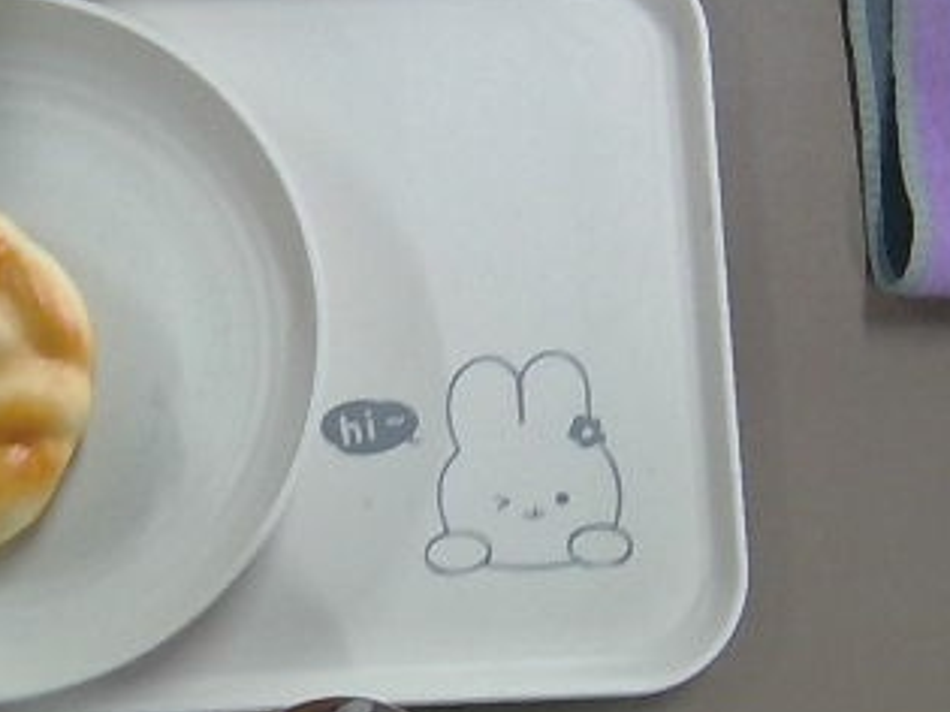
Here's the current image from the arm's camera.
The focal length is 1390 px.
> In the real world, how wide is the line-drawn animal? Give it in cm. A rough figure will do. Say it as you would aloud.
five centimetres
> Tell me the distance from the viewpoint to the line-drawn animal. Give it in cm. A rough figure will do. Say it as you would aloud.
forty-one centimetres
